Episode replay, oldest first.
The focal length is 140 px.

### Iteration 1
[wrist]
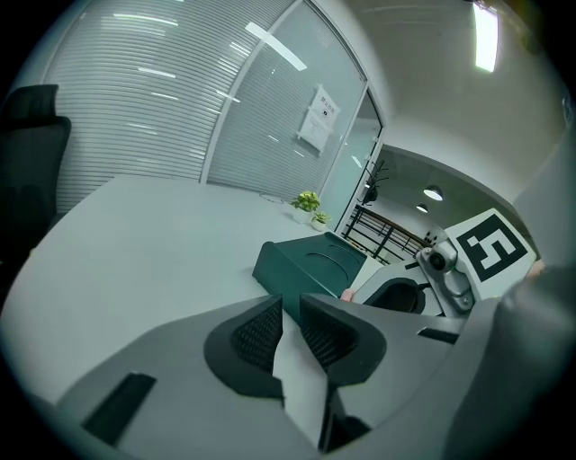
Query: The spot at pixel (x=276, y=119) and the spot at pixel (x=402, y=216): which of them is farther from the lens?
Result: The spot at pixel (x=402, y=216).

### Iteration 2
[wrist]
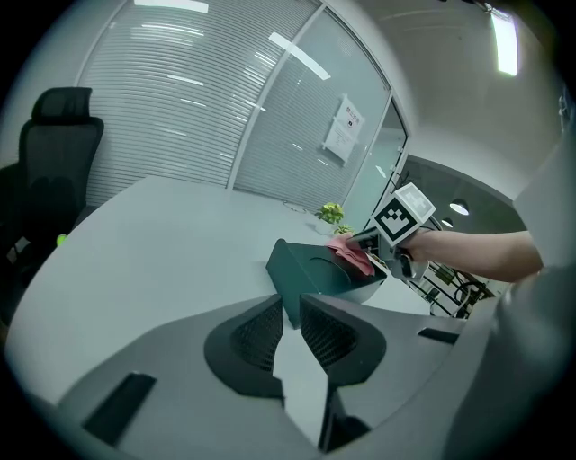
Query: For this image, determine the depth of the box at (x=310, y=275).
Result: About 0.191m.
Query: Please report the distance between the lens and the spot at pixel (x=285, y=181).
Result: About 0.897m.
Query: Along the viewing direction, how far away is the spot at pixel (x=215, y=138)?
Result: About 0.565m.
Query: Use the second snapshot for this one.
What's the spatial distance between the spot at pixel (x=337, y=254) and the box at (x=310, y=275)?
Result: About 0.126m.
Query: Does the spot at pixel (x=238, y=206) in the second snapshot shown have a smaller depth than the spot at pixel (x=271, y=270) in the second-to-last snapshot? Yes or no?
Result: No.
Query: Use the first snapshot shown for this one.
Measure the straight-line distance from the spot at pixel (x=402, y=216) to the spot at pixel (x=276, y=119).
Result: About 4.378m.
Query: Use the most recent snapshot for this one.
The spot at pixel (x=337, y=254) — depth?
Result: About 0.292m.
